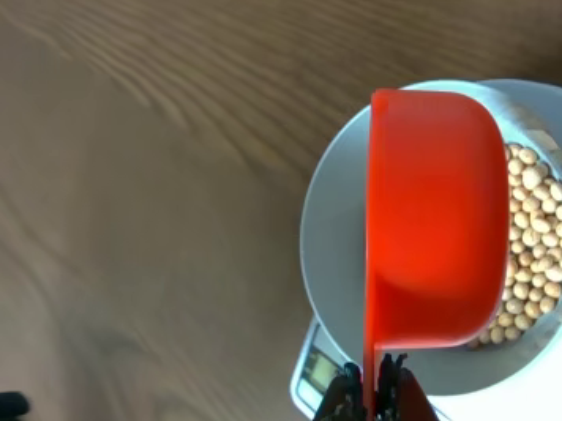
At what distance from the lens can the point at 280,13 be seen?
0.369m

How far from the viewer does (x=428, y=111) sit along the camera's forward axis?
3.90 inches

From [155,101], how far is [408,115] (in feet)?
1.299

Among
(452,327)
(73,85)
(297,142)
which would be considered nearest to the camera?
(452,327)

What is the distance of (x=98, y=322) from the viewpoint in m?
0.502

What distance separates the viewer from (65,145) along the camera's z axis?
571 mm

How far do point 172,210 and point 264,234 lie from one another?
0.351ft

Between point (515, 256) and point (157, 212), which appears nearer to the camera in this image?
point (515, 256)

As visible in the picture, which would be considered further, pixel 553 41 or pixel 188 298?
pixel 188 298

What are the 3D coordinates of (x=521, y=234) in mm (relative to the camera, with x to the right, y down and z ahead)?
(98, 9, 196)

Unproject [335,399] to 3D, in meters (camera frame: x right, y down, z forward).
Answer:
(0.009, 0.031, 0.083)

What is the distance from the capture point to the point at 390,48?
302mm

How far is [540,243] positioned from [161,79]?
1.181 ft

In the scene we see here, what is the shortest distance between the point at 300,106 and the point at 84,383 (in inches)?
13.71

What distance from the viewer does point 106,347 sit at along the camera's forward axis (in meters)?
0.491

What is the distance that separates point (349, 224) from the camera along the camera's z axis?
9.41 inches

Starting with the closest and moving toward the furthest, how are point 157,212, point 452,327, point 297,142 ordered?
point 452,327 → point 297,142 → point 157,212

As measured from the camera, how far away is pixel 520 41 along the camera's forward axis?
248 millimetres

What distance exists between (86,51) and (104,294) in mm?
248

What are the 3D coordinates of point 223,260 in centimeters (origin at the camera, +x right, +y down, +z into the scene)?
(-4.1, 3.8, 38.9)

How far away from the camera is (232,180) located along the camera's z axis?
0.389 meters

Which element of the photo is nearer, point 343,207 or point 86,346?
point 343,207

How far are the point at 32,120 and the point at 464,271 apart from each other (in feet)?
2.086
